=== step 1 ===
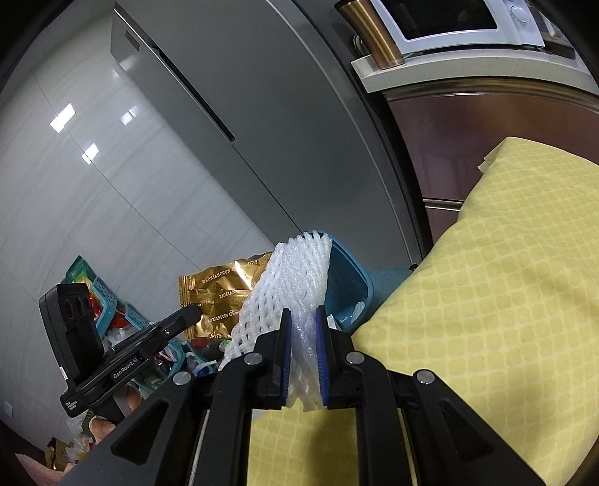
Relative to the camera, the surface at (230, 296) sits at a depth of twenty-one centimetres.
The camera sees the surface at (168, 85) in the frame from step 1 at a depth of fifty-nine centimetres.
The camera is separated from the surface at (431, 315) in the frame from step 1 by thirteen centimetres.
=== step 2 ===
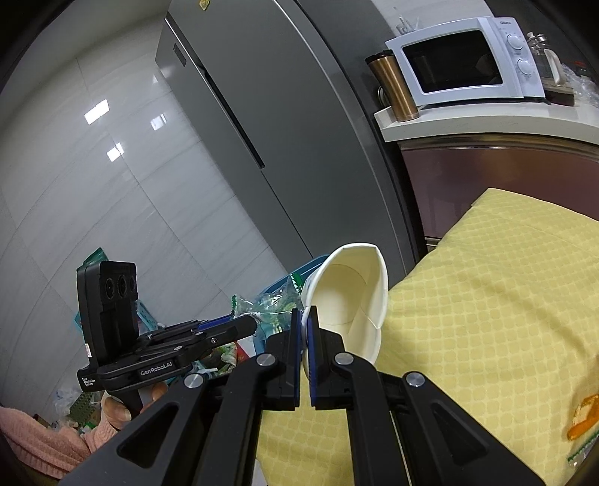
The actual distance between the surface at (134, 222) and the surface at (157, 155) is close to thirty-seven centimetres.
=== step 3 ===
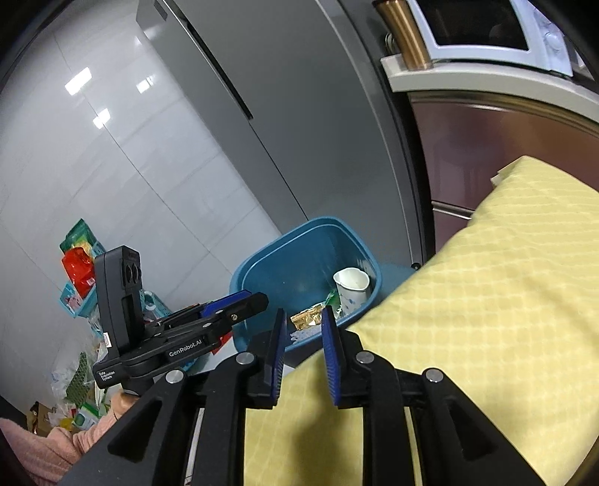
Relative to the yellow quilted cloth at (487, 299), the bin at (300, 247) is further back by twenty-seven centimetres.
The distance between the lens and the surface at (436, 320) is thirteen centimetres.
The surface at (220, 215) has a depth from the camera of one hundred nineteen centimetres.
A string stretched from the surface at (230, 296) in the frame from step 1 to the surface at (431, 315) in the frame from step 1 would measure seventeen centimetres.
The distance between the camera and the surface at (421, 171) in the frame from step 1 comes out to fifty-one centimetres.
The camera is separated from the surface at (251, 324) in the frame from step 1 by fifteen centimetres.
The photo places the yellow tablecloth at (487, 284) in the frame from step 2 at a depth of sixteen centimetres.
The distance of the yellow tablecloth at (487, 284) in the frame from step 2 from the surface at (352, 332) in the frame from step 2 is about fourteen centimetres.
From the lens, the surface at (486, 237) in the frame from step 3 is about fourteen centimetres away.
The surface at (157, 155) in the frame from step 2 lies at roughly ninety-five centimetres from the camera.
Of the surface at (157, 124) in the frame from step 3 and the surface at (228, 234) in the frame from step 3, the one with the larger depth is the surface at (228, 234) in the frame from step 3.
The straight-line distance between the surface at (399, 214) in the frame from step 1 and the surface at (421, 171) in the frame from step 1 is fourteen centimetres.
